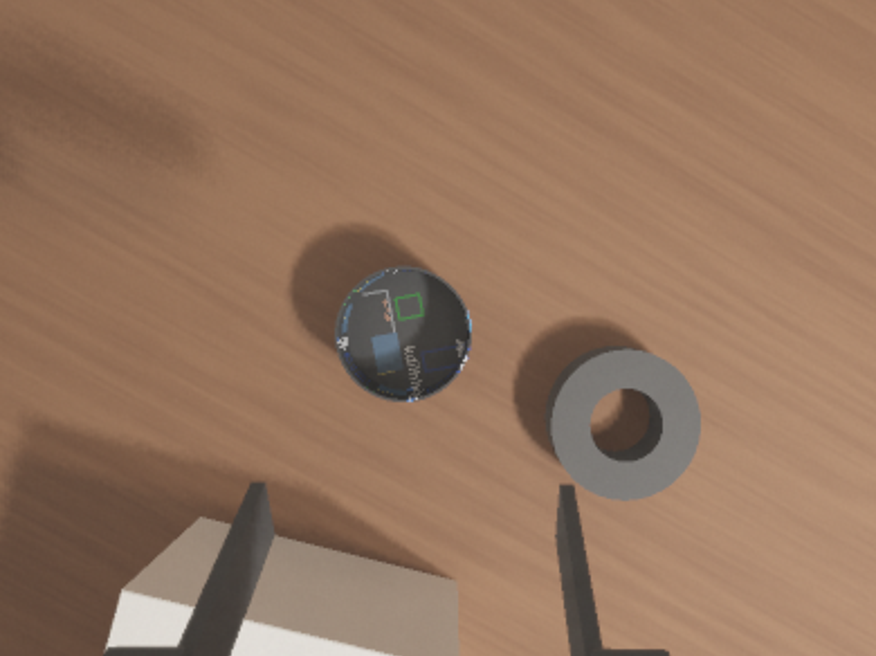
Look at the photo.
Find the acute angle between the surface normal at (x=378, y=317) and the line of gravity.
0 deg
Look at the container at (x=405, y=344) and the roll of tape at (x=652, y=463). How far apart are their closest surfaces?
4.3 cm
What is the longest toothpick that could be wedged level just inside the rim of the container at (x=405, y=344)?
5.4 cm
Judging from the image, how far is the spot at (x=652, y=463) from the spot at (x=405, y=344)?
12.0 cm
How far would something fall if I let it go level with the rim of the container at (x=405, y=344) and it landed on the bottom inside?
2.2 cm
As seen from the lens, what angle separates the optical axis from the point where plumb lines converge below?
4 deg
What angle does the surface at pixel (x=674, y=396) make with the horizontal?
0 deg
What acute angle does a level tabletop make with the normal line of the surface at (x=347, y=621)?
0 deg
